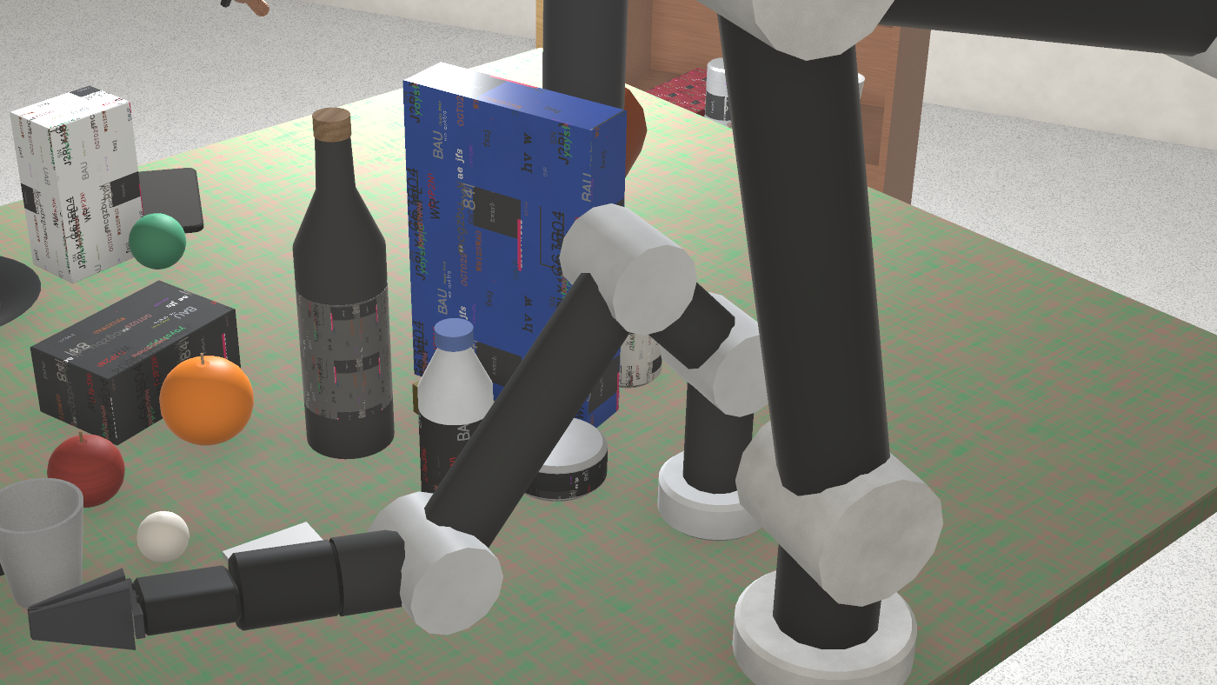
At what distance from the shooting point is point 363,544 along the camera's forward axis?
1241 millimetres

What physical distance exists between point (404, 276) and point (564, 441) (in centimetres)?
39.6

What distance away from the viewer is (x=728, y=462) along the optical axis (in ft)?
4.675

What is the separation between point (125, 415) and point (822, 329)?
2.273 feet

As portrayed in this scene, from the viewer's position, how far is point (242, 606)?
1.205m

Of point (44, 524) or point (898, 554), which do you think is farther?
point (44, 524)

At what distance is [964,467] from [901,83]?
5.261ft

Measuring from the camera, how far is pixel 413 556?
123.5 centimetres

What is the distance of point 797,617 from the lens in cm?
127.1

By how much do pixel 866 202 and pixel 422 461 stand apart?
0.481 meters

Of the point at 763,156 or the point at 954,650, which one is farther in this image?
the point at 954,650

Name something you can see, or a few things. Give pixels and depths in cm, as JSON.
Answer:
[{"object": "bottle", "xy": [342, 305], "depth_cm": 146.1}, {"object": "box", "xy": [128, 358], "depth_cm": 154.2}]

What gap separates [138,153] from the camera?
368.5cm

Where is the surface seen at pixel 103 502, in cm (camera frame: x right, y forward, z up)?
(-41.1, 145.7, -13.0)

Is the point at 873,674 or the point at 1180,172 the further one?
the point at 1180,172

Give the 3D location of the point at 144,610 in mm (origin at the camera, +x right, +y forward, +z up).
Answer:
(-304, 1175, -176)

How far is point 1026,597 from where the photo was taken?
138.7 cm

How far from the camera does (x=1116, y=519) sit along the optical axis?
4.857 ft
